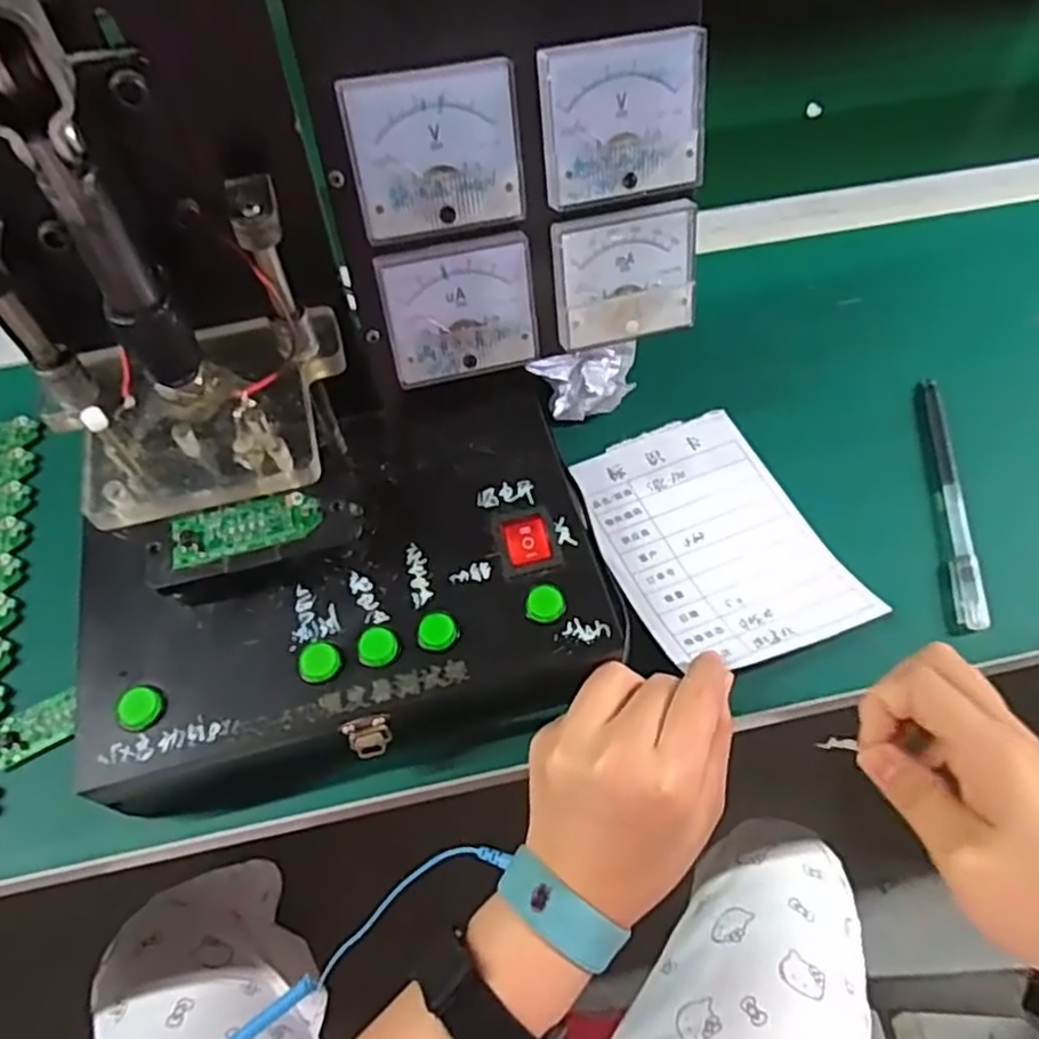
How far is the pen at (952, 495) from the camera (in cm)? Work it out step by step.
Edge pixels: (925, 381), (976, 632)
True size parallel to the image plane ≈ 13.7 cm
Size in pixels = √((976 - 925)² + (632 - 381)²) = 256 px
Focal length ≈ 760 px
Distance = focal length × true size / size in pixels = 760 × 13.7 / 256 = 40.7 cm
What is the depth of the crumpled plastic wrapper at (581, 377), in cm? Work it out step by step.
Edge pixels: (525, 368), (636, 346)
True size parallel to the image plane ≈ 6.6 cm
Size in pixels = √((636 - 525)² + (368 - 346)²) = 113 px
Distance = focal length × true size / size in pixels = 760 × 6.6 / 113 = 44.4 cm
